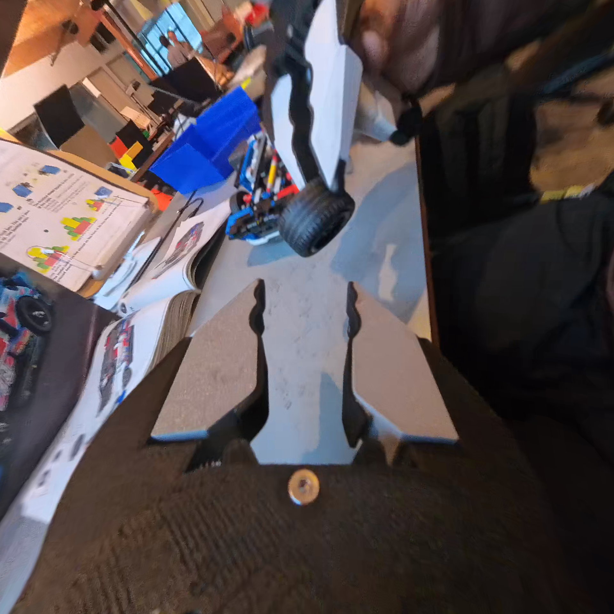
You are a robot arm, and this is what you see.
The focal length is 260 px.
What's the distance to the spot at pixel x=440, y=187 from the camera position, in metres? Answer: 0.85 metres.
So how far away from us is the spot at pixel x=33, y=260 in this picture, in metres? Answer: 0.45 metres.
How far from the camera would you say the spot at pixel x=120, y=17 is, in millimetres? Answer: 3230 millimetres.
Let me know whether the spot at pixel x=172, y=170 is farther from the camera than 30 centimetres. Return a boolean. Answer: True
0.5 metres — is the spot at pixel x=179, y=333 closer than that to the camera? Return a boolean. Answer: True
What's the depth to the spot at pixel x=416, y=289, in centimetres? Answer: 19 centimetres.
